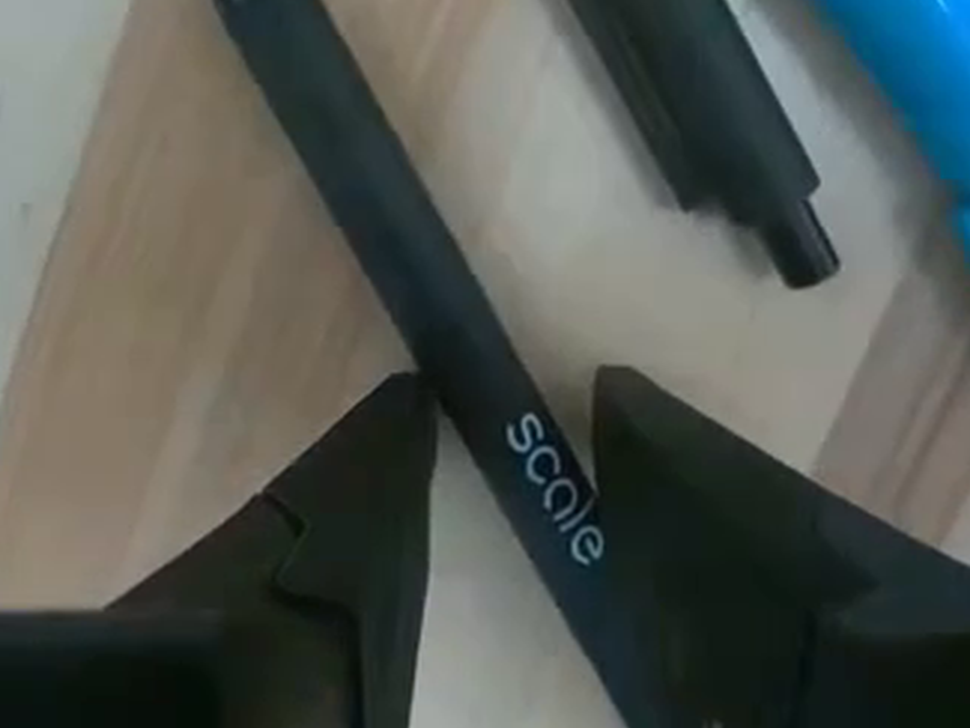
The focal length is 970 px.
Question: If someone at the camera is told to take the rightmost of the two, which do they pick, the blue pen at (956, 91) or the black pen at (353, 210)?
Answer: The blue pen.

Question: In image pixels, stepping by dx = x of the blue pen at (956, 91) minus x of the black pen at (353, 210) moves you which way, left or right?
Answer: Right.

